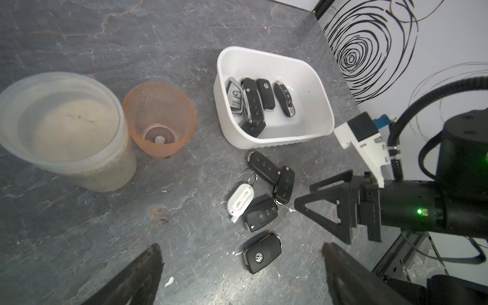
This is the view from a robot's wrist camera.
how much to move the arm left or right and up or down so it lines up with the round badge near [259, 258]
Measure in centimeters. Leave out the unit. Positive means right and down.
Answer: (2.6, 15.5)
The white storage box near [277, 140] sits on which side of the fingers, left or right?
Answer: right
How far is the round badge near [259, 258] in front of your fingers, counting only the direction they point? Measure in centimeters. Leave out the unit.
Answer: 9.8
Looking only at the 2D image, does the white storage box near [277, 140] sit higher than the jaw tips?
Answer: yes
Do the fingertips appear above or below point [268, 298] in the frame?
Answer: above
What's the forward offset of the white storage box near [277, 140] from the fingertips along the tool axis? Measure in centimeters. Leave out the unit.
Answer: 18.7
